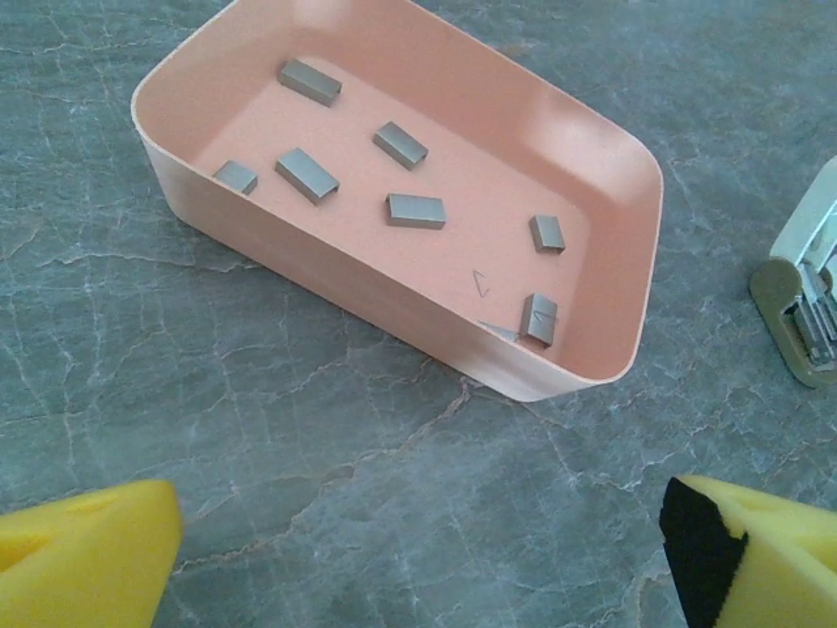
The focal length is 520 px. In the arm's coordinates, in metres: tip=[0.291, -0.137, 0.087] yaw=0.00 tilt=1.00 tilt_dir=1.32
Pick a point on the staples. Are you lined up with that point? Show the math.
Staples: at (416, 211)
Spot straight below the gripper: (331, 542)
Offset right in the image ≈ 0.024 m
Offset up in the image ≈ 0.127 m
Image right, in the arm's axes = (cos(yaw), sin(yaw)) = (cos(0.00), sin(0.00)) = (1.000, 0.000)
Image up, in the arm's axes = (-sin(yaw), cos(yaw)) = (0.000, 1.000)
Move = offset right × image right + offset up × image up = 0.024 × (1.000, 0.000) + 0.127 × (0.000, 1.000) = (0.024, 0.127) m
Target = tip + move = (0.291, -0.137) + (0.024, 0.127) = (0.315, -0.010) m
Length of the move = √(0.024² + 0.127²) = 0.129 m
Lined up (within 0.02 m)? 0.129 ≥ 0.02, so no
